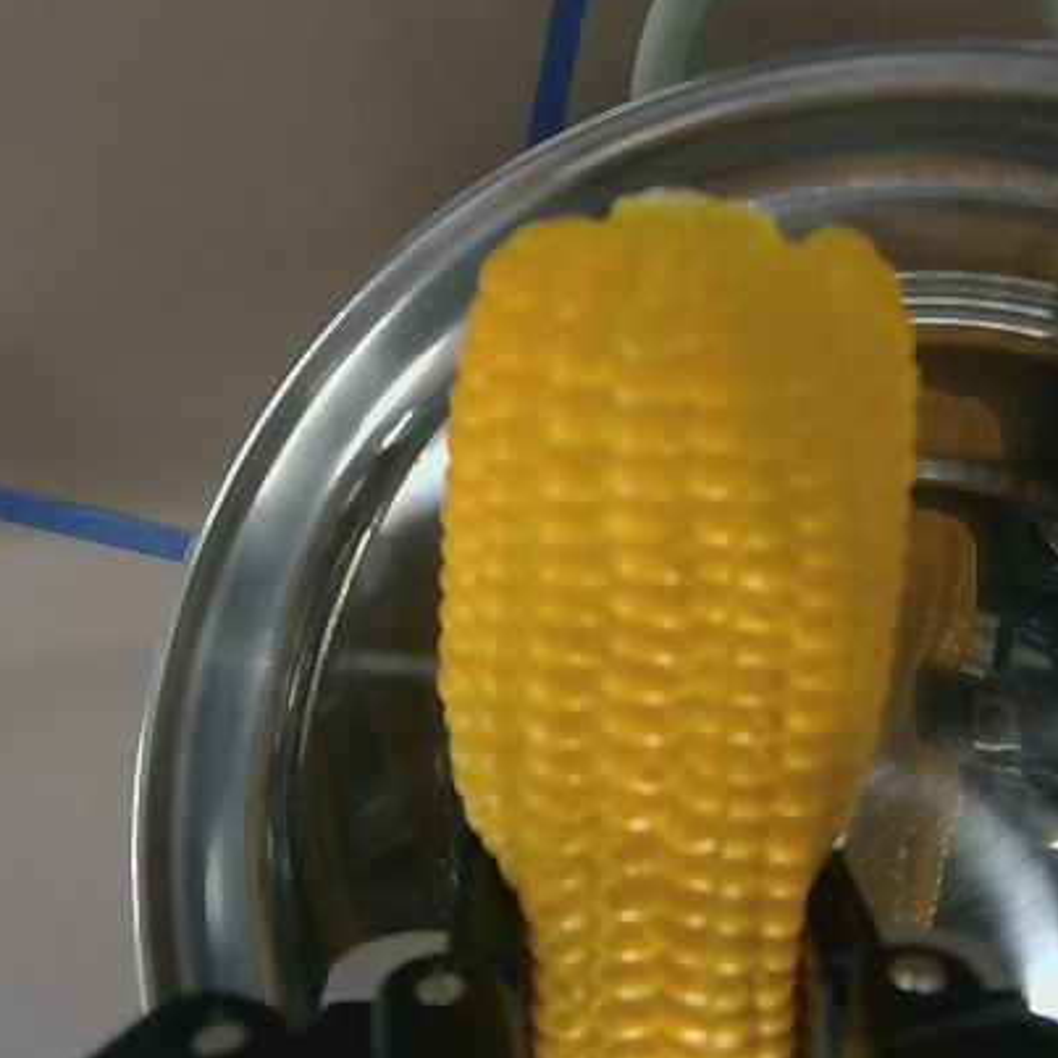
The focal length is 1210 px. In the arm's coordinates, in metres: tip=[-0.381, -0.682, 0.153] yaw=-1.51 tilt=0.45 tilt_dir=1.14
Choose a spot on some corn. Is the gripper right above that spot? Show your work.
Corn: pixel (686, 392)
Going straight down, the gripper lands at: (639, 878)
Gap right in the image ≈ 0.021 m
Gap up in the image ≈ 0.058 m
Image right, in the arm's axes = (cos(yaw), sin(yaw)) = (cos(-1.51), sin(-1.51)) = (0.061, -0.998)
Image up, in the arm's axes = (-sin(yaw), cos(yaw)) = (0.998, 0.061)
Move = gap right × image right + gap up × image up = 0.021 × (0.061, -0.998) + 0.058 × (0.998, 0.061) = (0.059, -0.017) m
Target = tip + move = (-0.381, -0.682) + (0.059, -0.017) = (-0.322, -0.699) m
Length of the move = √(0.059² + (-0.017)²) = 0.061 m
Lined up (within 0.02 m)? 0.061 ≥ 0.02, so no
